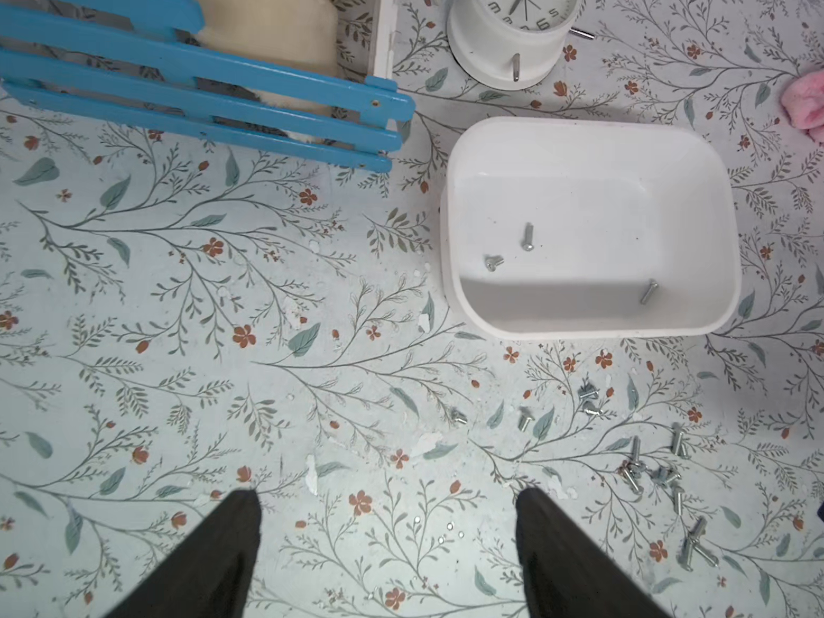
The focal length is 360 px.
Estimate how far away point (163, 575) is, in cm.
5.6
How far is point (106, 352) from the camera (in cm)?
28.7
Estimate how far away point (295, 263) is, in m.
0.312
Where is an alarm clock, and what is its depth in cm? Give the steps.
Location: (507, 29)
Opposite edges: (448, 41), (565, 41)
Span in the image = 565 - 448 = 117 px
True span ≈ 10.3 cm
Depth = focal length × true span / span in the image = 360 × 10.3 / 117 = 31.7 cm
